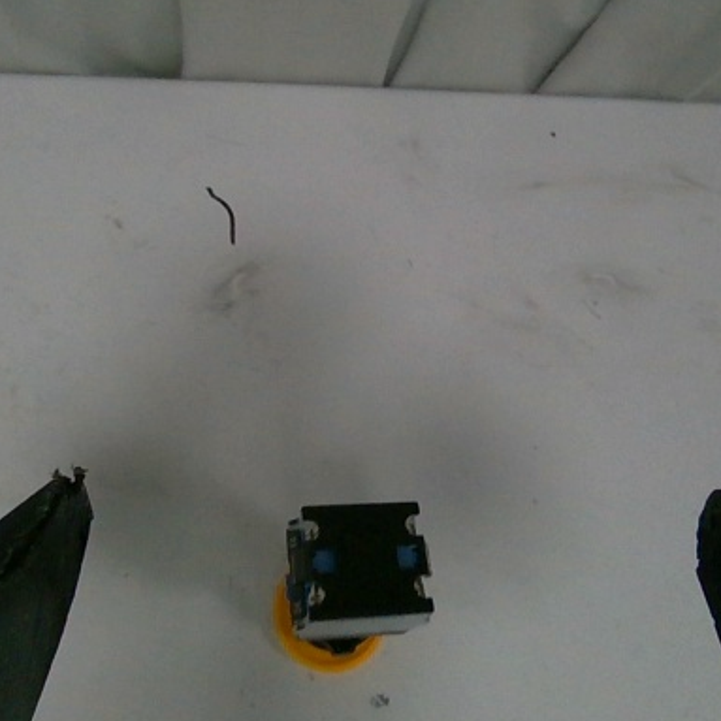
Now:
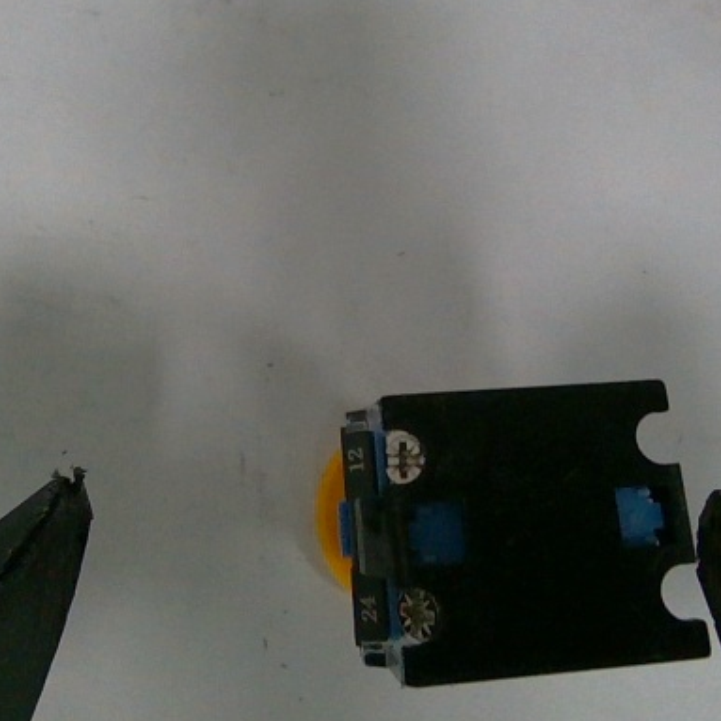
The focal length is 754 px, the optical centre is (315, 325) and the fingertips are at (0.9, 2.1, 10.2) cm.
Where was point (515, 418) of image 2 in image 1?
[356, 515]
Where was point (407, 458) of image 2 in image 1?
[313, 532]
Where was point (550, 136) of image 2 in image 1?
[410, 393]
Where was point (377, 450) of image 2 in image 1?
[301, 534]
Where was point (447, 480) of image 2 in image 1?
[327, 540]
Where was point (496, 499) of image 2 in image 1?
[349, 549]
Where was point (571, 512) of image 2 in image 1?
[380, 555]
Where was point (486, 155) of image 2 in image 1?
[373, 403]
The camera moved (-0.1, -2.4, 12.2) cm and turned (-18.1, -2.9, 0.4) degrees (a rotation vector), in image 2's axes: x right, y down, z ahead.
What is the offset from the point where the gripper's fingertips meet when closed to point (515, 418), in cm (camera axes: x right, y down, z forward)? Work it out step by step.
In image 1: (356, 515)
Lens distortion: small
Corrected for the turn = (356, 515) rotated by (18.1, 2.9, -0.4) degrees = (394, 273)
Parallax in y = 273 - 418 = -145 px
Pixels from centre = 273 - 325 = -52 px
Depth = (focal length * move down - pixels from centre * move ahead) / parallax = (754 * (-2.4) - (-52) * 12.2) / (-145) = (-1809.6 - (-634.4)) / (-145) = -1175.2 / (-145) = 8.1 cm
Right of the camera = (x - centre x) * depth / focal length = (515 - 315) * 8.1 / 754 = 2.1 cm
Down from the camera = (y - centre y) * depth / focal length = (418 - 325) * 8.1 / 754 = 1.0 cm
From the fingertips = (right, down, depth) - fingertips = (2.1, 1.0, 8.1) - (0.9, 2.1, 10.2) = (1.2, -1.1, -2.1) cm
Is that point where the fingertips would close? no
